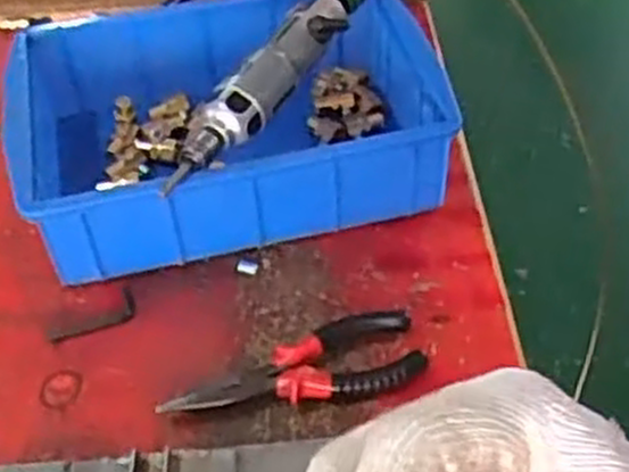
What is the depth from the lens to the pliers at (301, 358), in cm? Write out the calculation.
Edge pixels: (155, 412), (410, 326)
Physical span across the line of sight ≈ 16.3 cm
Span in pixels = √((410 − 155)² + (412 − 326)²) = 269 px
Focal length ≈ 910 px
Depth = focal length × physical span / span in pixels = 910 × 16.3 / 269 = 55.1 cm
